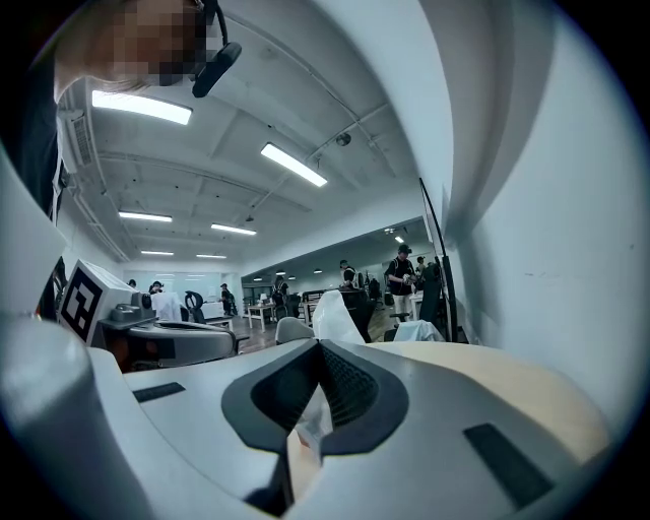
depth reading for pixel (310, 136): 1.91 m
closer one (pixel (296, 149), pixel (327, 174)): Pixel (296, 149)
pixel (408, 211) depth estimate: 2.71 m
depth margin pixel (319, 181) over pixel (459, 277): 0.63 m
